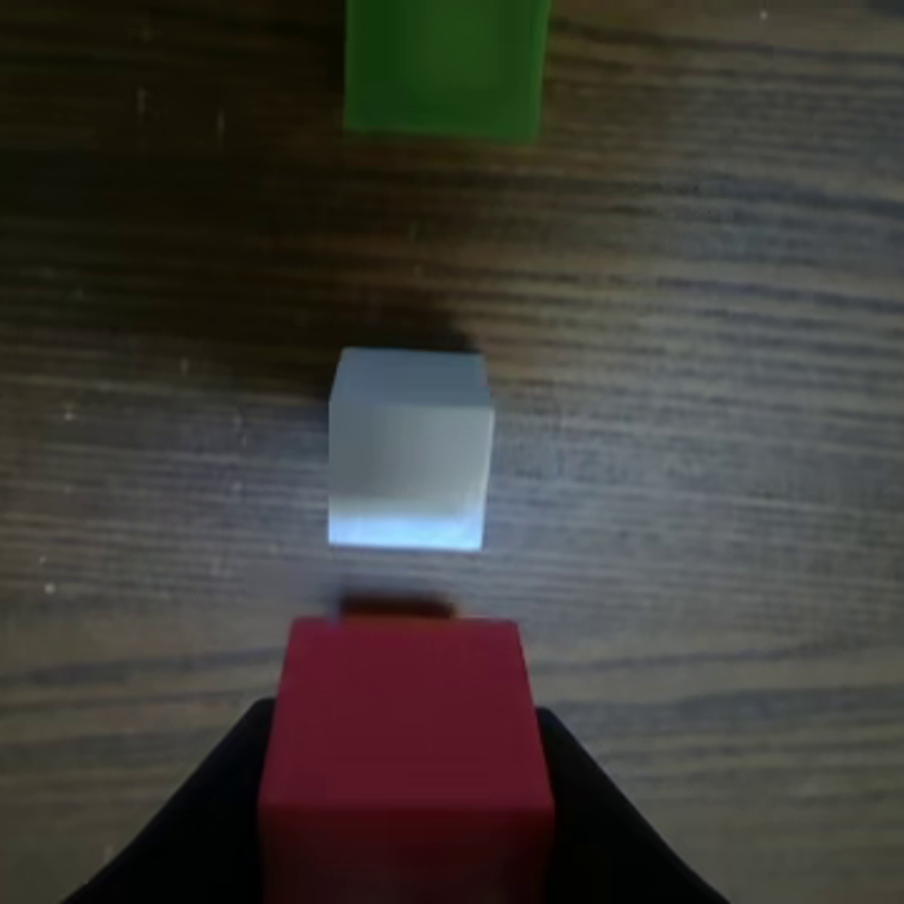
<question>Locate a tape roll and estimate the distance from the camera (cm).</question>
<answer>I can't see the tape roll here.</answer>
<question>Give the pixel coordinates of a green cube.</question>
<answer>(x=448, y=61)</answer>
<question>Point to a pale grey-white cube, then give the depth in cm.</question>
<answer>(x=410, y=450), 13 cm</answer>
